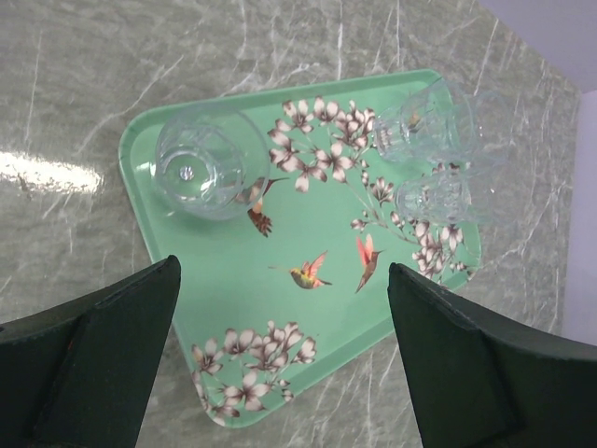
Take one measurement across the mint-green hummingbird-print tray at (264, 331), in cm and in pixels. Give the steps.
True size ≈ 31.1 cm
Edge pixels: (272, 91), (340, 365)
Apparent size = √((340 − 272)² + (365 − 91)²) = 282 px
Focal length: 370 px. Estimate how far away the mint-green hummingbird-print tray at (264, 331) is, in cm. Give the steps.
Distance from the camera = focal length × true size / apparent size = 370 × 31.1 / 282 = 40.8 cm
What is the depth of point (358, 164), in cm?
44.2
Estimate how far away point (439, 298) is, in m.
0.102
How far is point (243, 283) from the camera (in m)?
0.365
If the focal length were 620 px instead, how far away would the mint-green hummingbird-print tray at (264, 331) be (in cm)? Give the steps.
Distance from the camera = focal length × true size / apparent size = 620 × 31.1 / 282 = 68.4 cm
